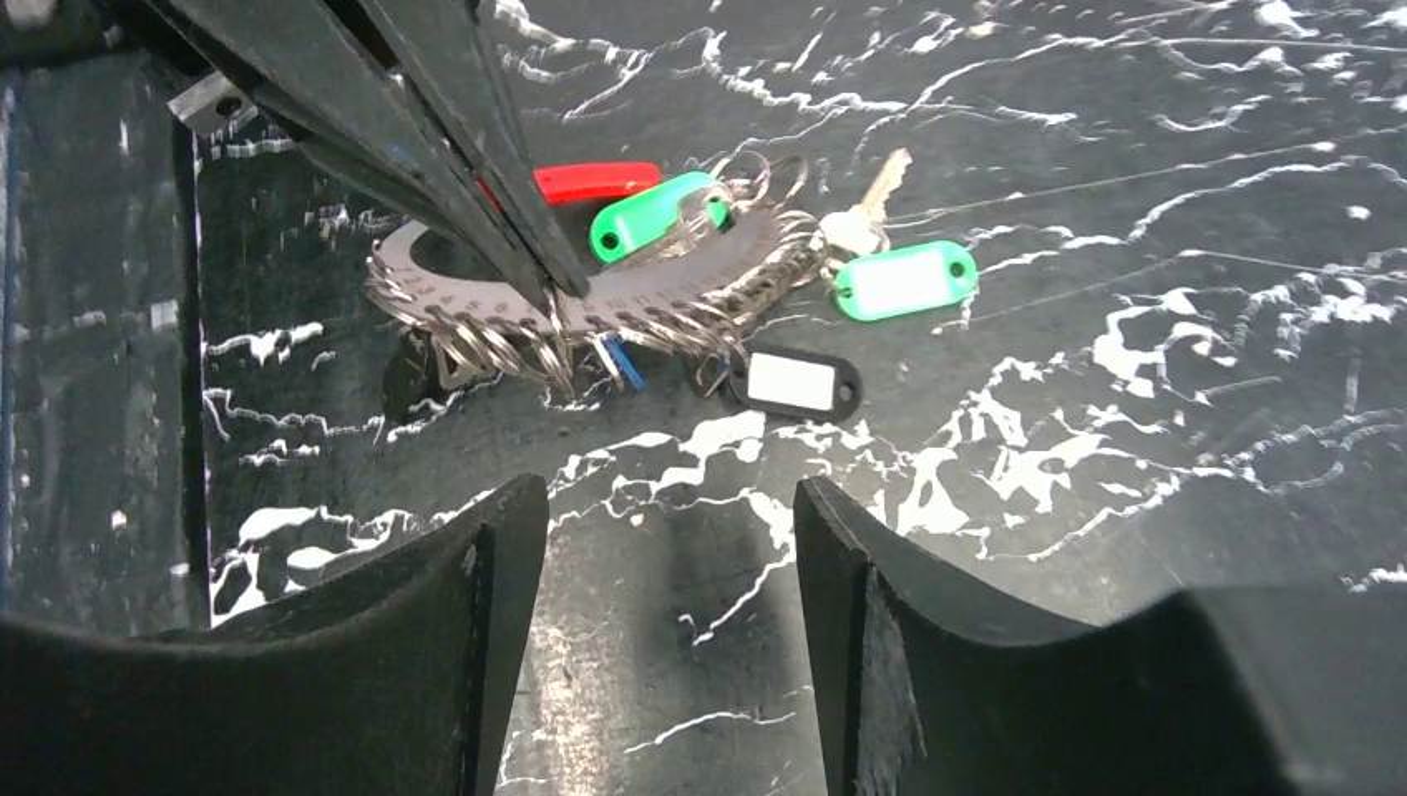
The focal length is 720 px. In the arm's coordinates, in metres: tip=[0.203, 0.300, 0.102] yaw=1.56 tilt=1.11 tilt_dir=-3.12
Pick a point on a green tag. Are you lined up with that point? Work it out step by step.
Green tag: at (896, 282)
Going straight down, the gripper lands at: (690, 523)
Gap right in the picture: about 0.071 m
Gap up in the picture: about 0.081 m
Picture right, in the arm's axes = (cos(yaw), sin(yaw)) = (cos(1.56), sin(1.56)) = (0.011, 1.000)
Picture up, in the arm's axes = (-sin(yaw), cos(yaw)) = (-1.000, 0.011)
Move = gap right * picture right + gap up * picture up = 0.071 * (0.011, 1.000) + 0.081 * (-1.000, 0.011) = (-0.080, 0.072) m
Goal = tip + move = (0.203, 0.300) + (-0.080, 0.072) = (0.123, 0.372) m
Distance to move = sqrt((-0.080)^2 + 0.072^2) = 0.108 m
Lined up (within 0.02 m)? 0.108 >= 0.02, so no
